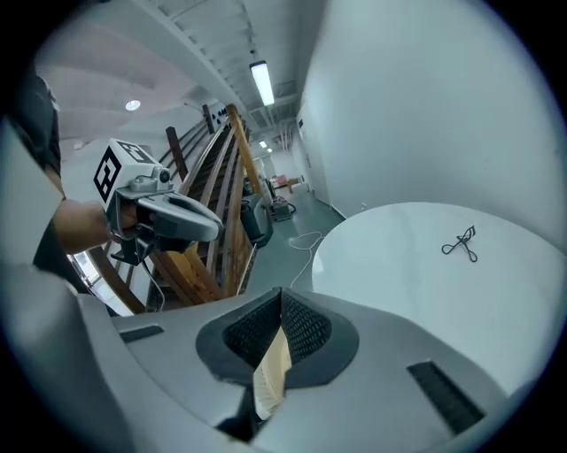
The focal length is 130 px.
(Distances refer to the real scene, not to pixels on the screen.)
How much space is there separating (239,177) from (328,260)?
78.84 inches

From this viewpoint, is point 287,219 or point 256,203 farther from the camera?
point 287,219

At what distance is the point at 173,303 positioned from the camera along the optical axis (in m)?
1.00

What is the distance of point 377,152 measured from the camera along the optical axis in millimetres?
777

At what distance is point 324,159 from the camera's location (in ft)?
6.62

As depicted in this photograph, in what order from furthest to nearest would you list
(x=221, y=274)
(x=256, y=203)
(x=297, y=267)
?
(x=256, y=203), (x=297, y=267), (x=221, y=274)

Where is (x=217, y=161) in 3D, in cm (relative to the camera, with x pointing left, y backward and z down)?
(64.7, -118.6, -61.7)

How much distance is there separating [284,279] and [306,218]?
1.46 meters

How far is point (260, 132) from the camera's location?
12.155ft

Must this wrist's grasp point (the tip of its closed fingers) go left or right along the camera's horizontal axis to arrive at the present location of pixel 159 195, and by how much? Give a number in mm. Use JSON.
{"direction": "left", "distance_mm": 160}

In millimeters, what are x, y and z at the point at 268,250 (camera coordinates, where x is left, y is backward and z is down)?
(193, -1873, 398)

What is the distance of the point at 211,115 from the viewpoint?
374.8cm

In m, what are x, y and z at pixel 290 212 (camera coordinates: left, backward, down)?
(-0.161, -2.743, -0.214)

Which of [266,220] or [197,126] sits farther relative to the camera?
[197,126]

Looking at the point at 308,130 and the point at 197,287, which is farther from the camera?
the point at 308,130

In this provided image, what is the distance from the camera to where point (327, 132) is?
154.6 centimetres

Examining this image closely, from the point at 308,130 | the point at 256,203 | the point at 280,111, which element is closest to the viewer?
the point at 256,203

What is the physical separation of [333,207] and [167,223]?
2.48 m

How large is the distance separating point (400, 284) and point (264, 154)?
15.156ft

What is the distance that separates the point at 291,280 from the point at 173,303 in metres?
1.25

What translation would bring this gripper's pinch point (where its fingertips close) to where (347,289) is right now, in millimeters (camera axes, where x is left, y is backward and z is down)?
(-121, -98, 64)

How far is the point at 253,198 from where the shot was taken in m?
1.94

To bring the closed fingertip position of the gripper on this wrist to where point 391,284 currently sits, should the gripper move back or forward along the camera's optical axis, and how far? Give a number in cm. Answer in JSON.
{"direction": "forward", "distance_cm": 7.1}

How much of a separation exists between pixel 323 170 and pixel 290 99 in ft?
6.06

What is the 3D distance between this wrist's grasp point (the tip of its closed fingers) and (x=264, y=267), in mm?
1544

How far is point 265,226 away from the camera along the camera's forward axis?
6.913 feet

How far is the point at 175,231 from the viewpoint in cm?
12.7
